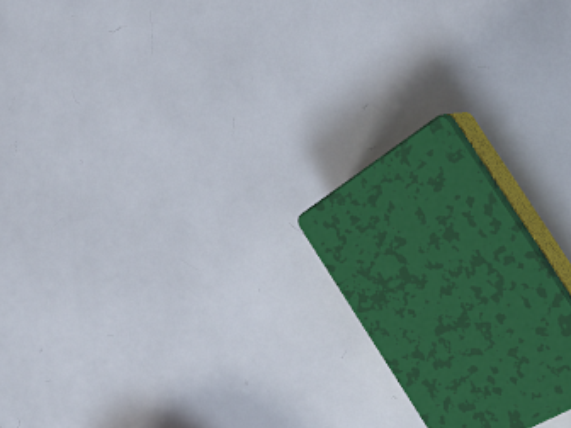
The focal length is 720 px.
Along the depth axis, the spot at pixel <340, 121> lies beyond the sponge at pixel <464, 289> by 0.051 m.
The distance from the camera to the spot at pixel <374, 216> is 0.253 m.
In camera coordinates, the spot at pixel <318, 337> has a depth of 0.312 m.
The estimated distance from the sponge at pixel <464, 289> to the spot at pixel <374, 216> is 0.040 m.
